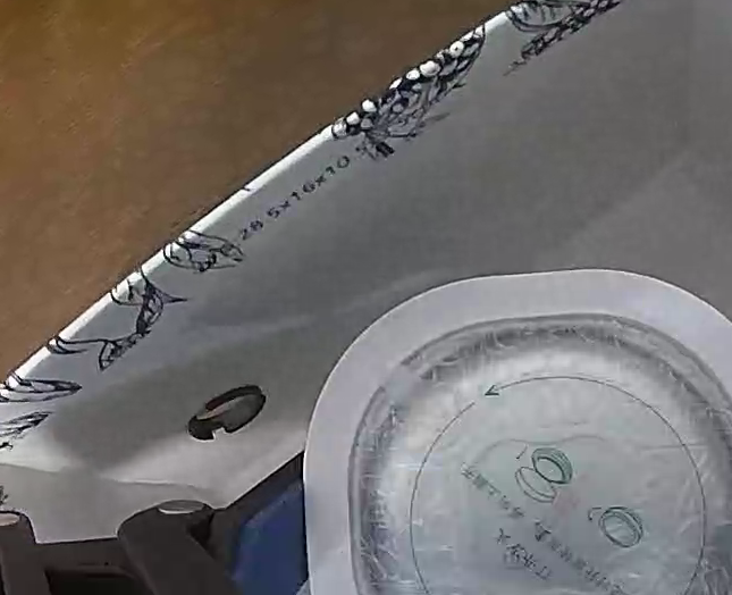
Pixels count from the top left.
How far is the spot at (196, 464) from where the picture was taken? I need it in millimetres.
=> It's 184 mm away.
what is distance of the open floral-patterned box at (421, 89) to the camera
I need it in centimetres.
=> The camera is 11.9 cm from the open floral-patterned box at (421, 89).
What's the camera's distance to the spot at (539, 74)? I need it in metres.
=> Somewhere near 0.131 m.
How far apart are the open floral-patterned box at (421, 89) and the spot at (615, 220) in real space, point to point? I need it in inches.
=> Approximately 3.9 in.
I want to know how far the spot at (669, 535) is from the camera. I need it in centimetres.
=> About 11.0 cm.
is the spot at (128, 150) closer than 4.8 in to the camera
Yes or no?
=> No.
